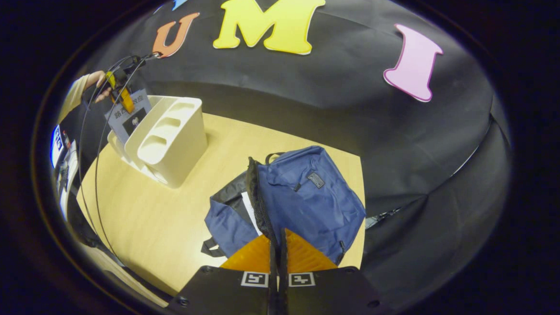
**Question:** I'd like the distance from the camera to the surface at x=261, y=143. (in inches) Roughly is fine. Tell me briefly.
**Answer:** The surface at x=261, y=143 sits 22 inches from the camera.

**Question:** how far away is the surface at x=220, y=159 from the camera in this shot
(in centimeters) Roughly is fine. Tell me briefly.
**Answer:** From the lens, the surface at x=220, y=159 is about 48 centimeters away.

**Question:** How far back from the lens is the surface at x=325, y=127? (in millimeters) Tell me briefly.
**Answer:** Along the camera's viewing axis, the surface at x=325, y=127 is 505 millimeters out.

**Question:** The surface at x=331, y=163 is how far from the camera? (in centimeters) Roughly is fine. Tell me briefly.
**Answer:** The distance between the lens and the surface at x=331, y=163 is 40 centimeters.

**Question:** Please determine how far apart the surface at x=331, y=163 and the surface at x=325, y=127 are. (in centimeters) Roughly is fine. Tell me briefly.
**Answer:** As the crow flies, the surface at x=331, y=163 to the surface at x=325, y=127 is 17 centimeters.

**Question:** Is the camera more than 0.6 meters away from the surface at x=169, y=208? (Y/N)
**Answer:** N.

